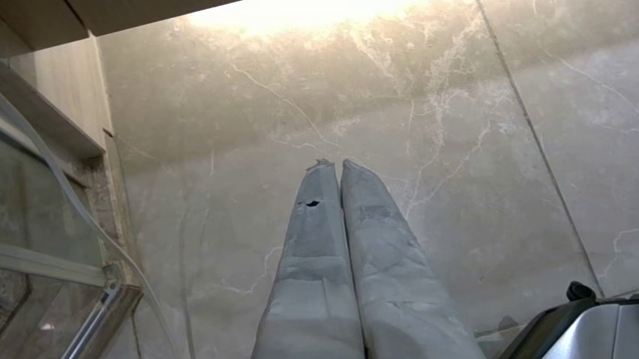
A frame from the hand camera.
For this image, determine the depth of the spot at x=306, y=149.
The distance from the camera to the spot at x=306, y=149 is 68.2 cm.
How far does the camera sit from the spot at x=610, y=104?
The photo places the spot at x=610, y=104 at a depth of 71.1 cm.
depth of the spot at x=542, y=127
The photo places the spot at x=542, y=127 at a depth of 69.9 cm.
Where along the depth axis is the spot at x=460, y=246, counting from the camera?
From the lens, the spot at x=460, y=246 is about 64.6 cm away.
